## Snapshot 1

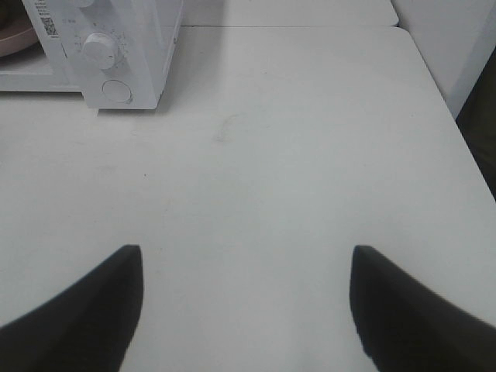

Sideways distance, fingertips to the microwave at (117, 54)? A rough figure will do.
144 mm to the left
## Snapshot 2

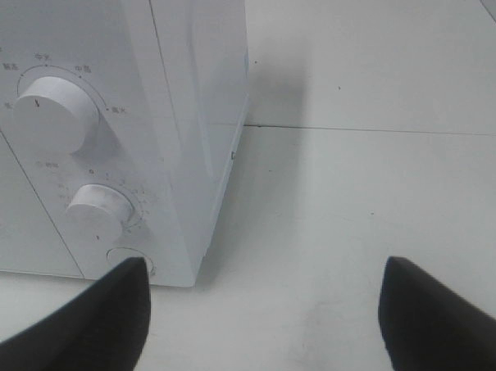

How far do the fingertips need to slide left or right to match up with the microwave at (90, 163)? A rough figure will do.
100 mm to the left
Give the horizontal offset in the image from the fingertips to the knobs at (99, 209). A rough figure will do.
95 mm to the left
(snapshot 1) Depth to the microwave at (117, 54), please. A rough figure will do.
roughly 450 mm
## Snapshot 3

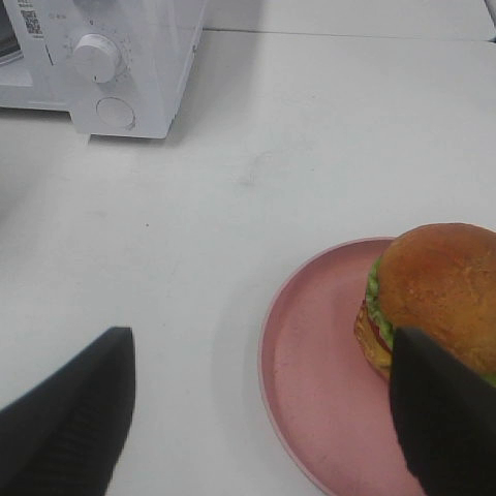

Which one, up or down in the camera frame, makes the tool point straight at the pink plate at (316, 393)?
down
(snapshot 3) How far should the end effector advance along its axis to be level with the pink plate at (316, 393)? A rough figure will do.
roughly 184 mm
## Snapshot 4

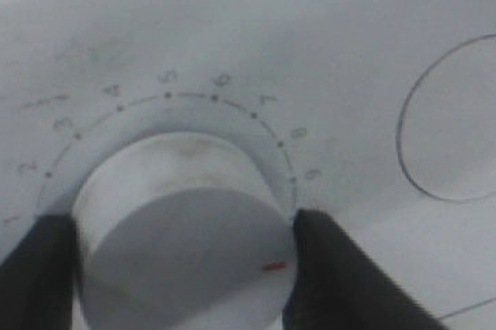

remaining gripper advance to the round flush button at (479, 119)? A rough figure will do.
roughly 20 mm
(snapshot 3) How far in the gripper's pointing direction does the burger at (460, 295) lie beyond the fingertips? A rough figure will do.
roughly 151 mm
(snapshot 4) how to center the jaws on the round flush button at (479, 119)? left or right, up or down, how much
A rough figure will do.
59 mm to the right / 20 mm up
